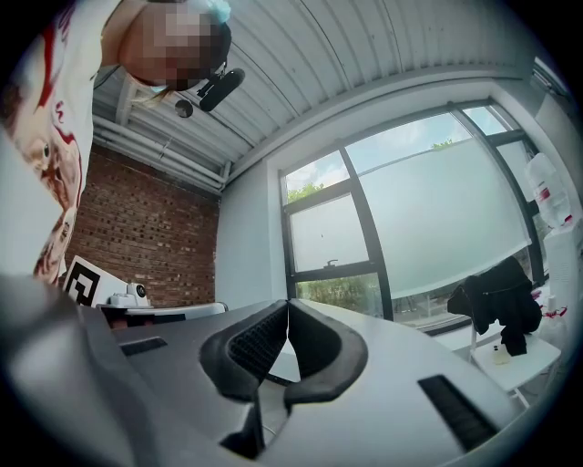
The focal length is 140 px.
**Of the two, point column 184, row 264 and point column 215, row 230, which is closest to the camera? Tell me briefly.**
Point column 184, row 264, it seems.

**Depth to point column 387, row 137, please. Report lengths in m. Tell me briefly.**
1.24 metres, roughly.

**From the camera, how far is point column 206, row 295 (m)? Tell me briefly.**
The depth is 1.63 metres.

**Determine the distance from point column 359, row 275 to point column 387, row 137. Report lengths in m. Tell me briefly.**
I get 1.61 metres.

**How far away does point column 352, row 282 sit from the point where this was shot (m)? Tell me briefly.**
1.15 metres.

**Distance of point column 359, row 275 from the lens (m)? Tell me briefly.**
The camera is 1.13 metres from point column 359, row 275.

